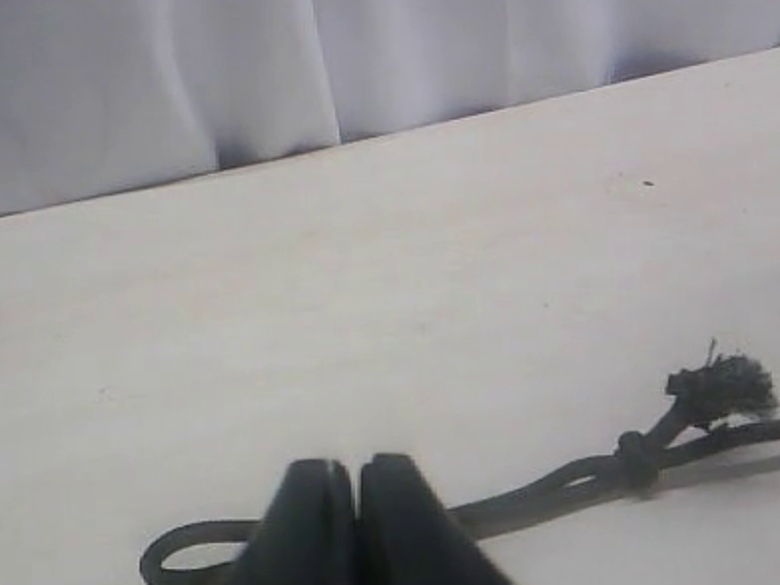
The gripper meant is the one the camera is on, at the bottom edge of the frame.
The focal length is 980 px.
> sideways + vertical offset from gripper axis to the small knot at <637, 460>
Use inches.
The gripper should go 4.3 in right and 4.5 in down.
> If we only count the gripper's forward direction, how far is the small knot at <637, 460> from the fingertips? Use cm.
Around 23.1 cm forward.
